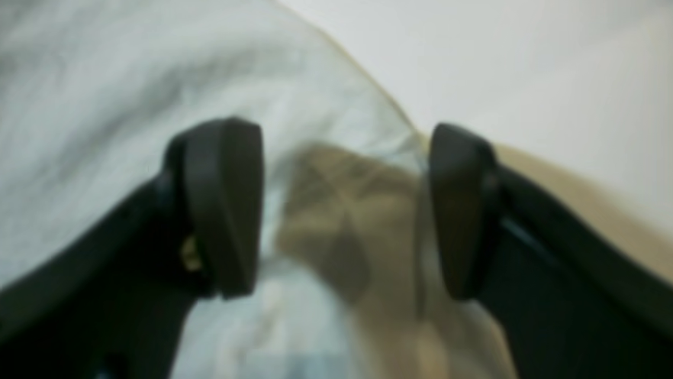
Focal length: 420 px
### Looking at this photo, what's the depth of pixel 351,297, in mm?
128 mm

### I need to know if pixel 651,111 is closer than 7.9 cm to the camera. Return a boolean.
false

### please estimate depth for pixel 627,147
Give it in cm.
11.6 cm

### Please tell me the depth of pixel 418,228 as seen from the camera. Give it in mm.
126 mm

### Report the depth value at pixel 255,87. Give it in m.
0.139 m

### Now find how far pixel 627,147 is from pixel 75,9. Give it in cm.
18.8 cm

